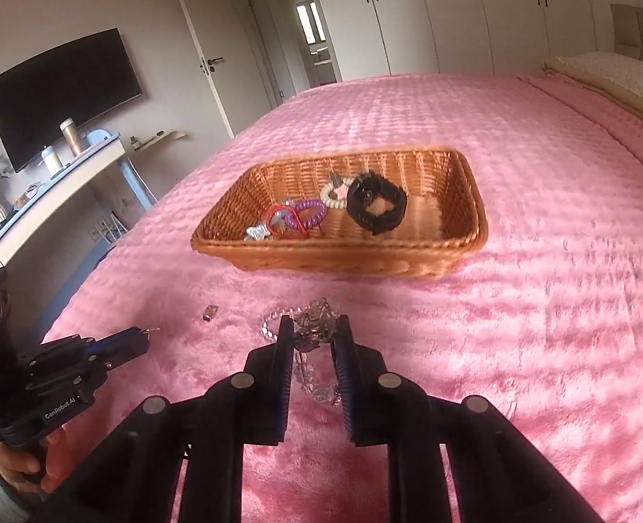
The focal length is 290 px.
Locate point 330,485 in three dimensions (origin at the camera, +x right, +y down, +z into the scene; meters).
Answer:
(0.007, 0.143, 0.144)

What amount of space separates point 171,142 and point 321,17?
1.390 m

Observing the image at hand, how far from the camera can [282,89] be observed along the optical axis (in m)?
3.486

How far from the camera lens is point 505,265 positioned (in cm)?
23.9

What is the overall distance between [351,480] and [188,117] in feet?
7.415

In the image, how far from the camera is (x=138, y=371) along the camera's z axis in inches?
9.49

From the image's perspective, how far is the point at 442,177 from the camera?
1.052ft

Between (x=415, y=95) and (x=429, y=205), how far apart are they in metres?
0.656

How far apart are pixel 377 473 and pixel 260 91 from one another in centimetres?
305.1

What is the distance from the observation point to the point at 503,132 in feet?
1.480

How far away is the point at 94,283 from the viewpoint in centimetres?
39.8

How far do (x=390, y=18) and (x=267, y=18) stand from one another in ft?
7.783

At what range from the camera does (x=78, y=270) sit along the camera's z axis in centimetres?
111.8

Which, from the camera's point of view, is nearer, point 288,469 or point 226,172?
point 288,469

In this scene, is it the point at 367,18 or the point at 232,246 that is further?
the point at 367,18

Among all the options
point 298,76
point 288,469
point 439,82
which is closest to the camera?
point 288,469

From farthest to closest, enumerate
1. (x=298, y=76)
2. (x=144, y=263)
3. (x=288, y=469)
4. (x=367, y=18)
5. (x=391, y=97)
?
(x=298, y=76) > (x=367, y=18) > (x=391, y=97) > (x=144, y=263) > (x=288, y=469)

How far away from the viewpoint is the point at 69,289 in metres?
1.030

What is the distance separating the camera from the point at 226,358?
0.777ft

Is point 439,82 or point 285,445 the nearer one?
point 285,445

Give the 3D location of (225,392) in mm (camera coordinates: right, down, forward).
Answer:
(-27, 37, 73)

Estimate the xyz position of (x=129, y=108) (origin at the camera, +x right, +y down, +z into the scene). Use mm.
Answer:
(-1205, -956, 1332)

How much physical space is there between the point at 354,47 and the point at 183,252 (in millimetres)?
1952
